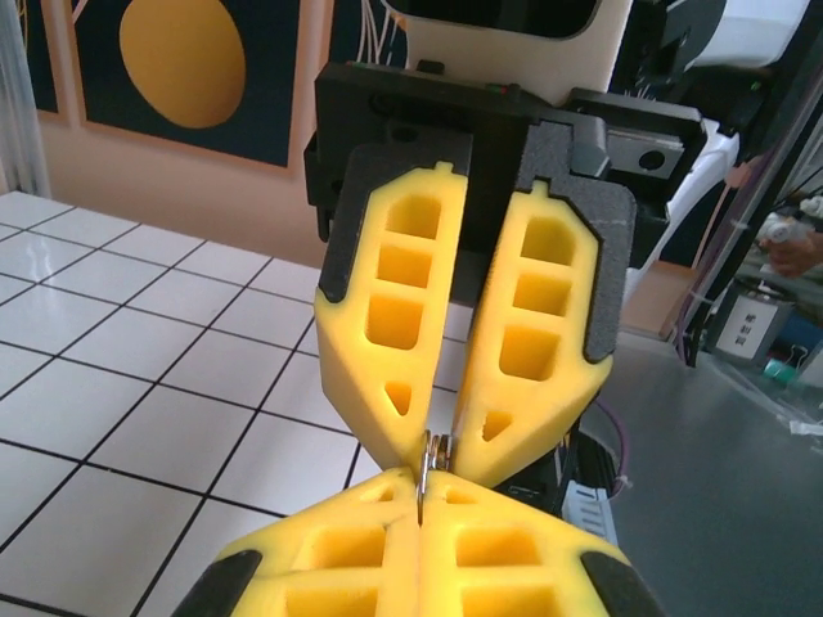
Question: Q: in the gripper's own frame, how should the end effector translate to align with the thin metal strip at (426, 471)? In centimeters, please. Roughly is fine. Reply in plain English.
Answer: Needs 0 centimeters right and 1 centimeter up to point at the thin metal strip at (426, 471).

